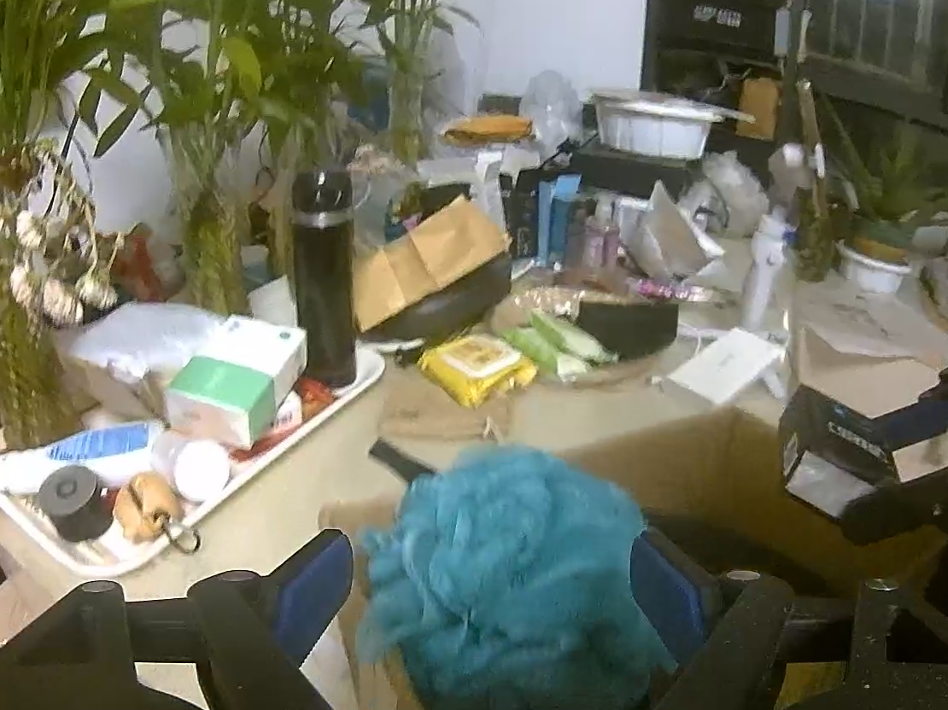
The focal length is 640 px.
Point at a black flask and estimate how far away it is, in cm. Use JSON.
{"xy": [324, 273], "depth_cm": 62.6}
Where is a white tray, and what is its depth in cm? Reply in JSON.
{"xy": [294, 444], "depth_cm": 59.4}
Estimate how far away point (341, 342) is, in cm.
67.3
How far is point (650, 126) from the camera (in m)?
1.02
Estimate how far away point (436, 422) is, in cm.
63.6
